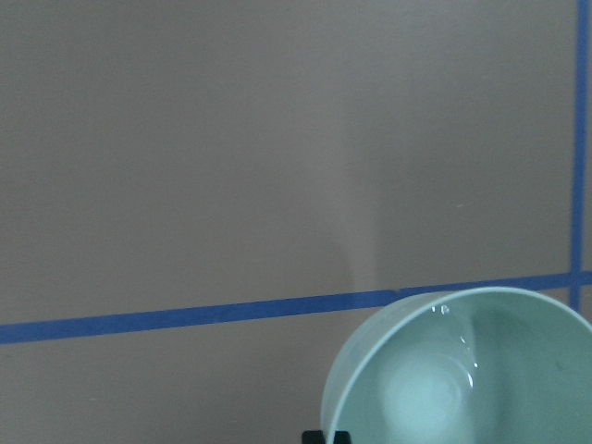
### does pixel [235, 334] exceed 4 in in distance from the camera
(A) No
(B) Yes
B

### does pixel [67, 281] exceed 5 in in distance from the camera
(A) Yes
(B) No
A

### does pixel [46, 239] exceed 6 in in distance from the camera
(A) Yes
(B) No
A

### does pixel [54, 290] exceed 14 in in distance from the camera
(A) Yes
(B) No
B

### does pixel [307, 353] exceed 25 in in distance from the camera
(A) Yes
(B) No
B

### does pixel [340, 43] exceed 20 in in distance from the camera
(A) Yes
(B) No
B

